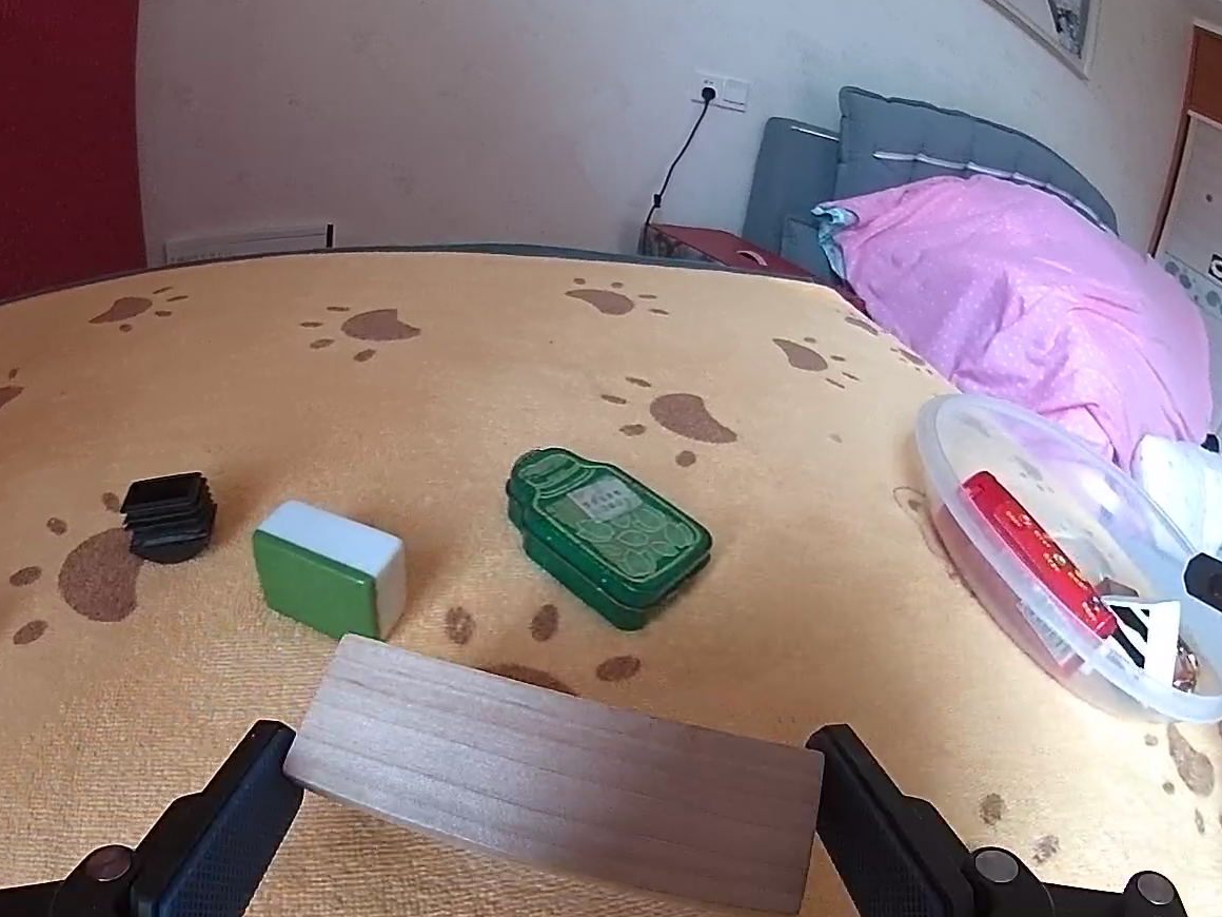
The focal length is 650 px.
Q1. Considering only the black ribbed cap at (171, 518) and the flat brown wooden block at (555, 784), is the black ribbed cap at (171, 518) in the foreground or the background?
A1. The background.

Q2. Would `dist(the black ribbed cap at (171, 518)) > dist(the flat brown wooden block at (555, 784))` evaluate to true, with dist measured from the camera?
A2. Yes.

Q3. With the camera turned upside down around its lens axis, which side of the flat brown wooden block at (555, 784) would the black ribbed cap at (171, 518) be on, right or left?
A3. Right.

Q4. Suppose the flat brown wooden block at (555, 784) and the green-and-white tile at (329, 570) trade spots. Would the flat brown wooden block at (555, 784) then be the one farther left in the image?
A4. Yes.

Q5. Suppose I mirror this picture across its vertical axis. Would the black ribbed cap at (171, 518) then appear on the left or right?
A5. Right.

